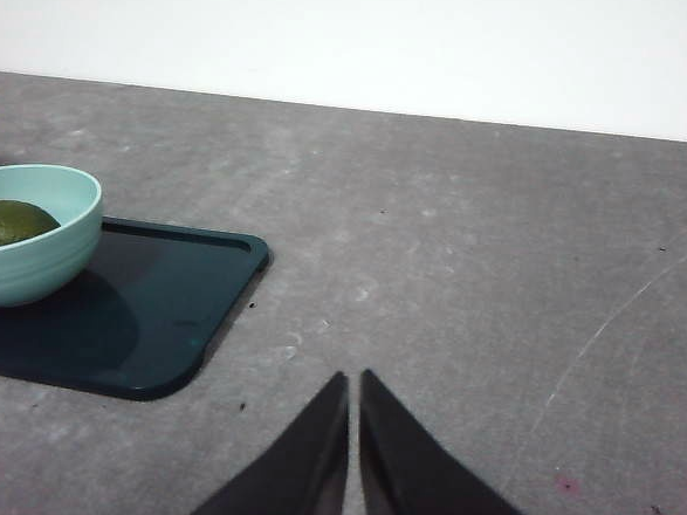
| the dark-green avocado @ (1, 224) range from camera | 12.3 in |
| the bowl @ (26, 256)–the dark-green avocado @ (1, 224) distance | 1.7 in |
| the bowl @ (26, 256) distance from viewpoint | 11.4 in |
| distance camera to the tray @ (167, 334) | 12.2 in |
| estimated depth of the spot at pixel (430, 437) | 3.5 in |
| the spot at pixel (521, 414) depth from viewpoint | 10.6 in |
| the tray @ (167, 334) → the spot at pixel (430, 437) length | 9.8 in |
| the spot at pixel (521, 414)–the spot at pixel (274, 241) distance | 8.7 in |
